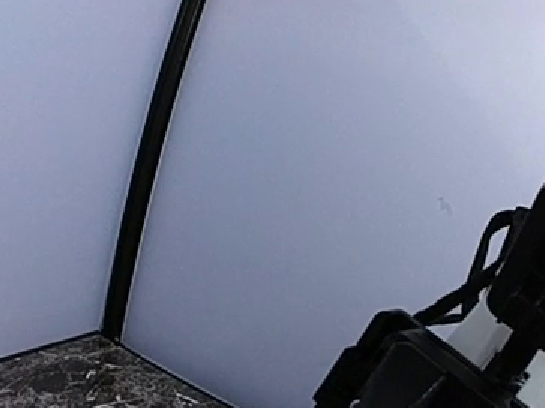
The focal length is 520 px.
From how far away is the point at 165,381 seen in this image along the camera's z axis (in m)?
0.78

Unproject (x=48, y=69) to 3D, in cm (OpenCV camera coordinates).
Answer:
(-31.8, -19.3, 67.1)

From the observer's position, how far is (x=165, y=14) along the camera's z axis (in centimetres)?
84.3

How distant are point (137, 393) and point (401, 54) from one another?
63.2 cm

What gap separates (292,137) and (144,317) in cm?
43.5

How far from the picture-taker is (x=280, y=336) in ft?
2.64

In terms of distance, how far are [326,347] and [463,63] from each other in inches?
18.47

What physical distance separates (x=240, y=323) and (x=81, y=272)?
0.29 meters

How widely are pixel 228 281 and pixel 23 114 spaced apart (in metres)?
0.42

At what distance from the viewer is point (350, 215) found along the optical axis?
29.57 inches

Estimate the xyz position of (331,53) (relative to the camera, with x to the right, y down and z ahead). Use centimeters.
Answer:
(8.6, -23.1, 76.4)

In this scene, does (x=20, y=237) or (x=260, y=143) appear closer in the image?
(x=20, y=237)

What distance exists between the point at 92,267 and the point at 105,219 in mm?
88

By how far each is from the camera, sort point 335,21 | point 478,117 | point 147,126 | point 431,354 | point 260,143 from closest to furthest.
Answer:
point 431,354
point 478,117
point 335,21
point 260,143
point 147,126

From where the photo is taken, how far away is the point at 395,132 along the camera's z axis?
2.362ft

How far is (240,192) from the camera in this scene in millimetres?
836

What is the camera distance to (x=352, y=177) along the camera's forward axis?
0.75 metres

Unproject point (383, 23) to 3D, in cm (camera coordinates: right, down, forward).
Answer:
(16.0, -27.2, 72.5)

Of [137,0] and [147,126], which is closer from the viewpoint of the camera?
[137,0]

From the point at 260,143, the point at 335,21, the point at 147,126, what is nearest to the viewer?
the point at 335,21

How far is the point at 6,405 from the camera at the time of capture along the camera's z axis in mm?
581

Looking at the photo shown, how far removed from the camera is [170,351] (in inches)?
35.58

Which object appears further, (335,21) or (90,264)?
(90,264)
